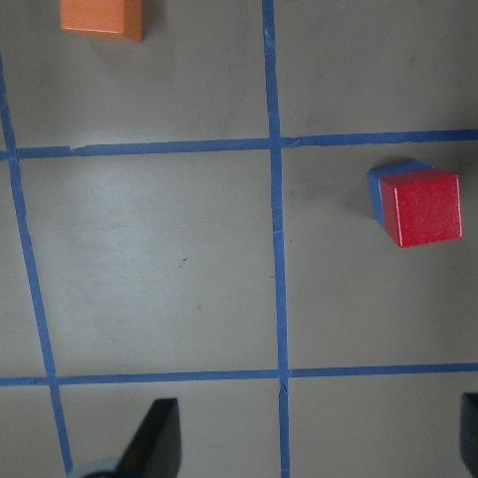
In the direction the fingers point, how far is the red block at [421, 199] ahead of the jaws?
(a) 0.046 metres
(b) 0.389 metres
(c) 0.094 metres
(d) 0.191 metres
d
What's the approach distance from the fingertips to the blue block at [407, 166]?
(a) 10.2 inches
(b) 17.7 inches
a
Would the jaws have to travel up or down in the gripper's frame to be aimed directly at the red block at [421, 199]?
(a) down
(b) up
b
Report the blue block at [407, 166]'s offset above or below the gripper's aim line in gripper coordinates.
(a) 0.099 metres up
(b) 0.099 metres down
a
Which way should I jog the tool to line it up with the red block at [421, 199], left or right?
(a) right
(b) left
a
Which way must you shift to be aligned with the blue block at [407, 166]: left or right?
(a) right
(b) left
a
